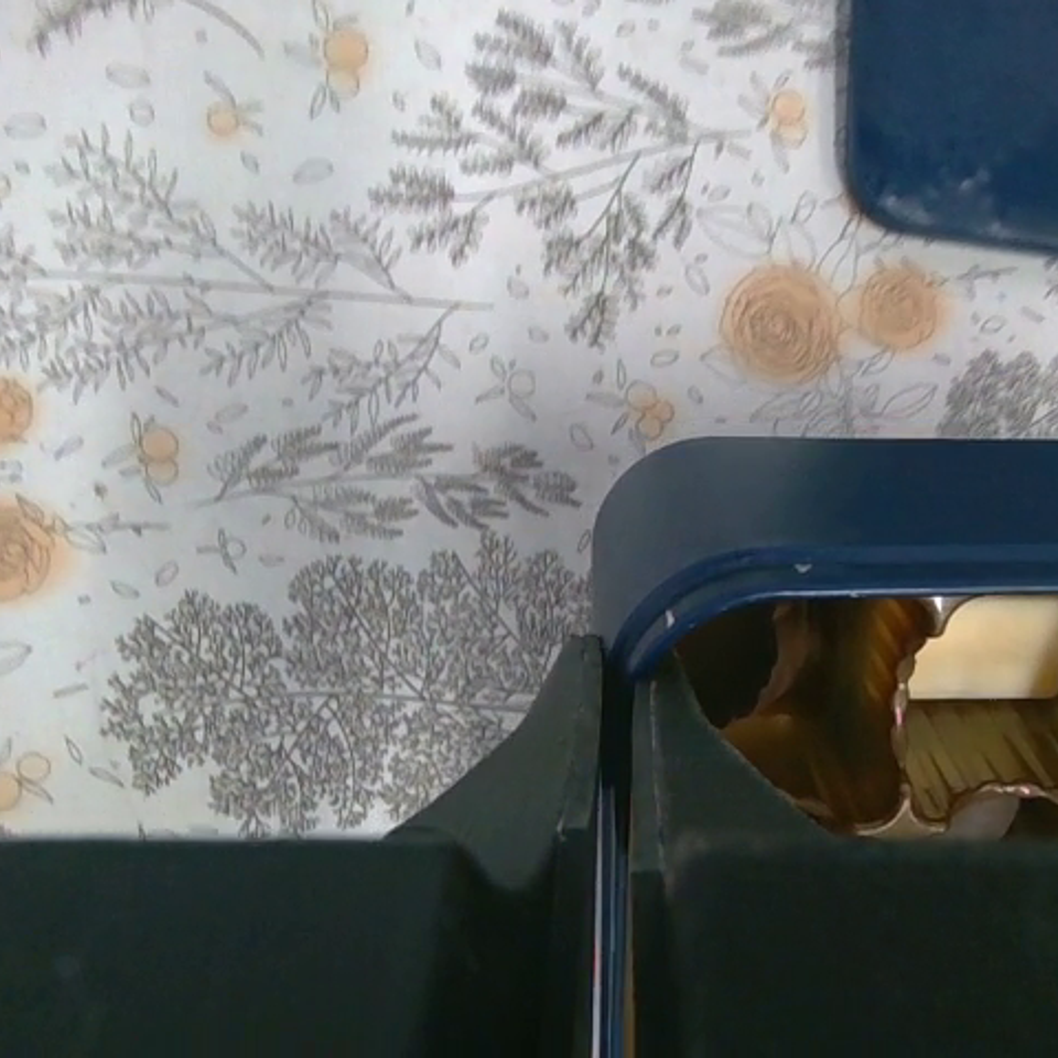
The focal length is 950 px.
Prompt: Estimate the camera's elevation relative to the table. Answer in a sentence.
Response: It's 28.9 cm up.

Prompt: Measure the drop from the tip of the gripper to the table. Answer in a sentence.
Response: The drop is 14.1 cm.

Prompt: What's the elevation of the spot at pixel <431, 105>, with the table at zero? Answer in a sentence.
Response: It's 0.0 cm up.

